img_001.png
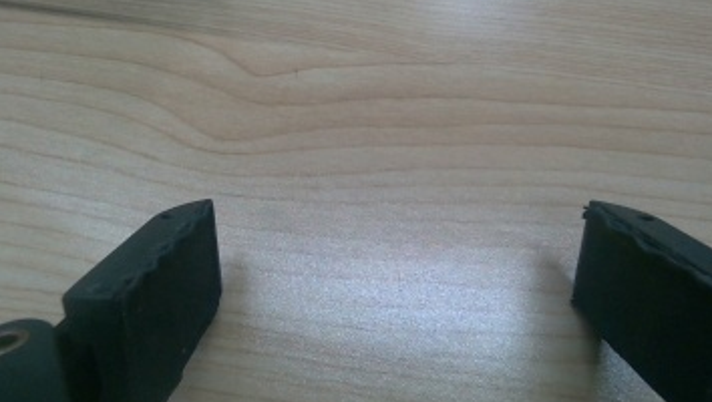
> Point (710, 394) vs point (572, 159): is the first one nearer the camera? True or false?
True.
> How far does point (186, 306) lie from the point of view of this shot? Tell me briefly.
It's about 7.6 cm away.
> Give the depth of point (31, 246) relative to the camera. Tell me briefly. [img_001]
It's about 10.9 cm away.
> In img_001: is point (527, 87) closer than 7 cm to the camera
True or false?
False.
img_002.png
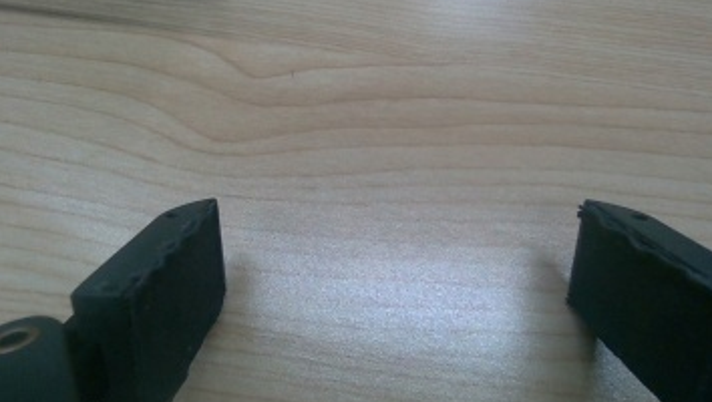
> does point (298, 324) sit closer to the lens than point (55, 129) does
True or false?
True.
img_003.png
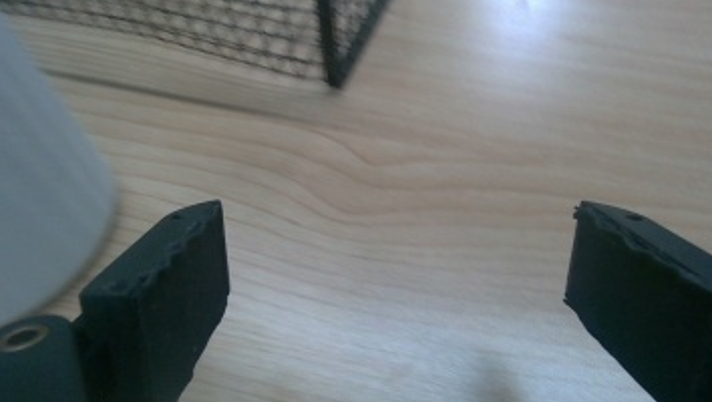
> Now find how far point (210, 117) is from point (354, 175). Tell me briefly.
The distance is about 7.4 cm.
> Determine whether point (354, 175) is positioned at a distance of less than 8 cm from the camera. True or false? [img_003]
False.
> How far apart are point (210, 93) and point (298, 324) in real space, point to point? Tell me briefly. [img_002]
About 7.6 cm.
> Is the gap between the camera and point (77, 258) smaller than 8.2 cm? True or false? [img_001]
False.
